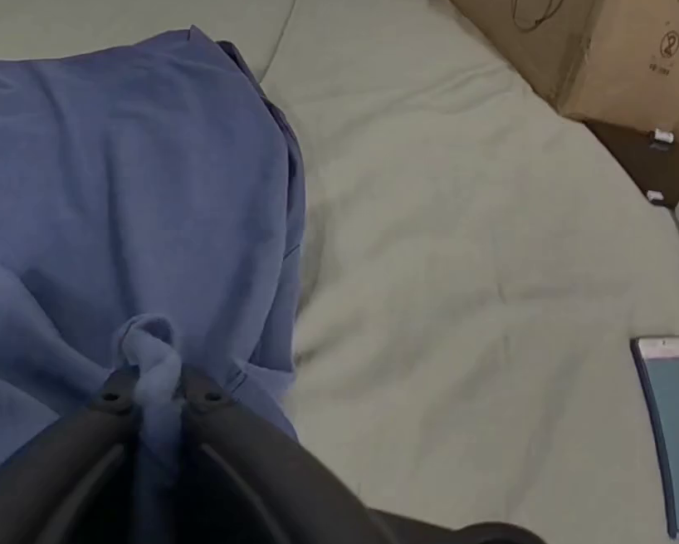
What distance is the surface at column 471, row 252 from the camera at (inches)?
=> 14.0 inches
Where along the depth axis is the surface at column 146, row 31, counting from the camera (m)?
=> 0.475 metres
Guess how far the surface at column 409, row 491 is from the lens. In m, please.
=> 0.234 metres
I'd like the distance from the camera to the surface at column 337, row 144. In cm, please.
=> 39.9 centimetres
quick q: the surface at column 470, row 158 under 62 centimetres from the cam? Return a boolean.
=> true
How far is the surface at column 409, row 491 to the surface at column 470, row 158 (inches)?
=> 12.2 inches
